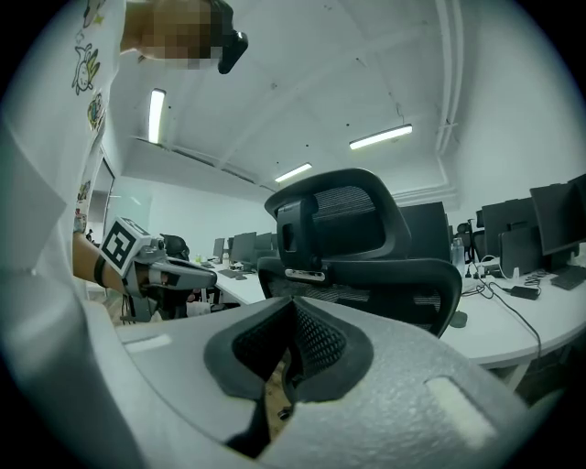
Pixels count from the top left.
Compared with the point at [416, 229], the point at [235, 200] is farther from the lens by 10.4 feet.
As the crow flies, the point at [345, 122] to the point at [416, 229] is 8.8 feet.
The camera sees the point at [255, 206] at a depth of 13.7 feet.
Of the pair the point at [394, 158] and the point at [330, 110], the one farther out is the point at [394, 158].
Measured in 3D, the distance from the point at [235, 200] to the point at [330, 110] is 10.3 feet.
